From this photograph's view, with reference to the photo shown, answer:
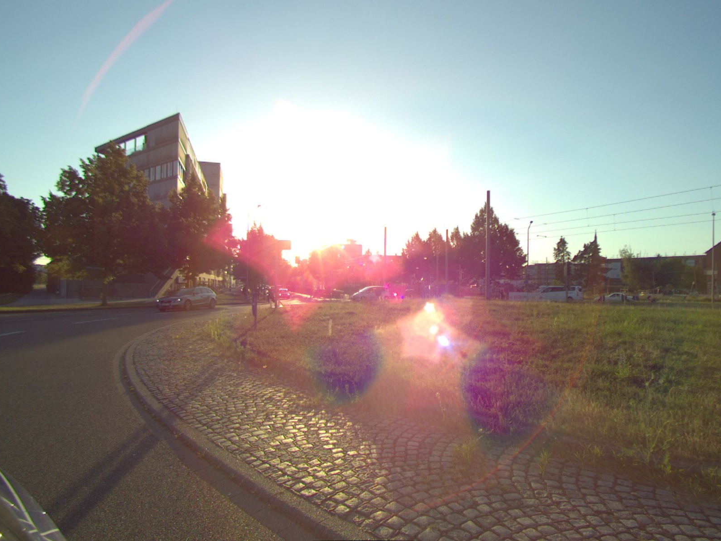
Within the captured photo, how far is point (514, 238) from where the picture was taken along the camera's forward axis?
69845mm

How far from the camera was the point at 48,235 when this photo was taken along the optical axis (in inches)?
1348

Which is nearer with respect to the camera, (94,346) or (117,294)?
(94,346)

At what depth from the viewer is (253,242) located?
240ft

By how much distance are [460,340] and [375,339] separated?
71.1 inches

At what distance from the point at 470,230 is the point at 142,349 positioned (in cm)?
6812

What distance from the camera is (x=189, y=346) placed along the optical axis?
10012 millimetres

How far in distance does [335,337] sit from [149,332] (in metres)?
7.35

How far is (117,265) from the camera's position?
38.2 m

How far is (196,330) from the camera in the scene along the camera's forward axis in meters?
13.7

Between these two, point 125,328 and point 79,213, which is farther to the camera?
point 79,213

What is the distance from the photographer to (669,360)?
6.69 m

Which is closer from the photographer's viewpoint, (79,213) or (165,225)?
(79,213)

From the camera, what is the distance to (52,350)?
10.0m

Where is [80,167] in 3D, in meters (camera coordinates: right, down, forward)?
(-23.22, -8.27, 37.84)

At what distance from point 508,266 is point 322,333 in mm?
62794

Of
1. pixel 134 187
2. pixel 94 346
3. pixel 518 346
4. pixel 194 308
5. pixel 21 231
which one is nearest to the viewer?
pixel 518 346

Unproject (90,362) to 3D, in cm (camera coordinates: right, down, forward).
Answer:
(-509, 169, 863)

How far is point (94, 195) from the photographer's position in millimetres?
35291

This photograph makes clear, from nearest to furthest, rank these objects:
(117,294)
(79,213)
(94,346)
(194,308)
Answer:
(94,346) → (194,308) → (79,213) → (117,294)

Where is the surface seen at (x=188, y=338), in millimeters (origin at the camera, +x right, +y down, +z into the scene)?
(-4355, 1672, 11534)

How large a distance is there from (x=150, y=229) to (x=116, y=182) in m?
4.54

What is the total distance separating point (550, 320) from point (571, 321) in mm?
775
